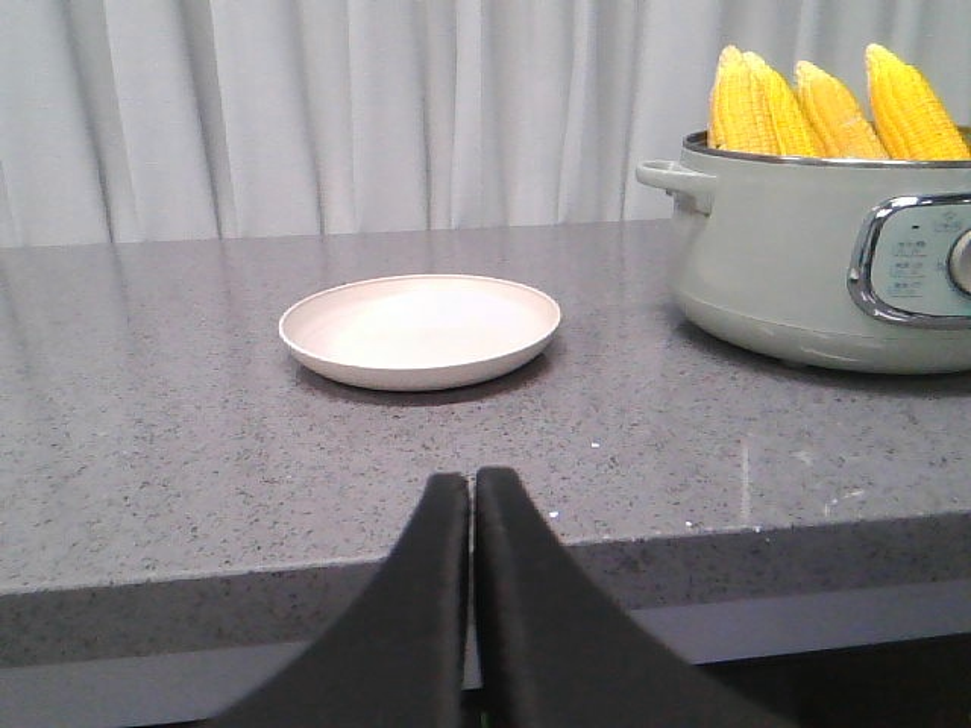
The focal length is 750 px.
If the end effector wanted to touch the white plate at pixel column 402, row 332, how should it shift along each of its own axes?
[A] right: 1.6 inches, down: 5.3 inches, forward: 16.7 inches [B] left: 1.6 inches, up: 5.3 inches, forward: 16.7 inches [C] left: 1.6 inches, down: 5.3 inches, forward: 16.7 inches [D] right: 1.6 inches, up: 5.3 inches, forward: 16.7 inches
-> [C] left: 1.6 inches, down: 5.3 inches, forward: 16.7 inches
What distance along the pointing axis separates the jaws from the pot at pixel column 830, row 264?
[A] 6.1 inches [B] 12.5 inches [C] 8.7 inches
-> [B] 12.5 inches
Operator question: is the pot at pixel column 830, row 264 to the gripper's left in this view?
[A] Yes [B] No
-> [B] No
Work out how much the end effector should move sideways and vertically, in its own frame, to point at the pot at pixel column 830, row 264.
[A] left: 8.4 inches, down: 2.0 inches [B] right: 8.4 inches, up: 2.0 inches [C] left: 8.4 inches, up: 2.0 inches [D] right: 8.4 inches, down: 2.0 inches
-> [D] right: 8.4 inches, down: 2.0 inches
